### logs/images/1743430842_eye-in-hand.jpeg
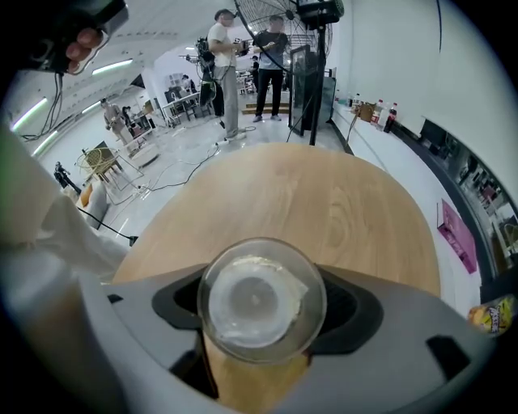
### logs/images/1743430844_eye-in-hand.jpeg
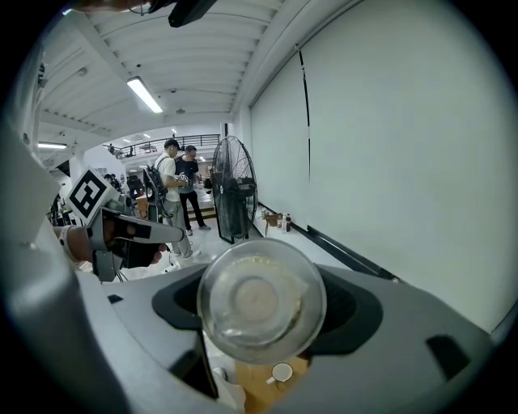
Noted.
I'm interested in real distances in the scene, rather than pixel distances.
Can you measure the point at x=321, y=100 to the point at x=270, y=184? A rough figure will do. About 1340 mm
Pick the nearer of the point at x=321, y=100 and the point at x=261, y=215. The point at x=321, y=100
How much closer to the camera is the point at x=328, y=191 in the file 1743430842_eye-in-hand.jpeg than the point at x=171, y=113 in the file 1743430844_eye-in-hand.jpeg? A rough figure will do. 2111 mm
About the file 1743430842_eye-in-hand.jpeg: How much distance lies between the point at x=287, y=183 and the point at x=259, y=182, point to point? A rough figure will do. About 49 mm
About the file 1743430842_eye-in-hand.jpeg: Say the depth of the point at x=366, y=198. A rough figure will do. About 170 mm
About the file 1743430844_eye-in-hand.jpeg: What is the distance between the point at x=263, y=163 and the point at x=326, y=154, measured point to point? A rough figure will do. About 1335 mm
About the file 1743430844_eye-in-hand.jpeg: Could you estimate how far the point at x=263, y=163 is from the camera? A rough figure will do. About 2072 mm
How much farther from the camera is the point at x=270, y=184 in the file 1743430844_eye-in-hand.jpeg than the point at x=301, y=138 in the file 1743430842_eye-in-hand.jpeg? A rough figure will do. 581 mm
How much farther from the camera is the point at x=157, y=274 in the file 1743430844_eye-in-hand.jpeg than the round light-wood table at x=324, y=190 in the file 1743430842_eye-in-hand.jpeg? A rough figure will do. 1023 mm
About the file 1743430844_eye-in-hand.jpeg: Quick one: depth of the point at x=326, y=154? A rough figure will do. About 879 mm
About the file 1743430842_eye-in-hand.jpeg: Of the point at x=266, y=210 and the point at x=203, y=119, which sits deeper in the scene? The point at x=203, y=119
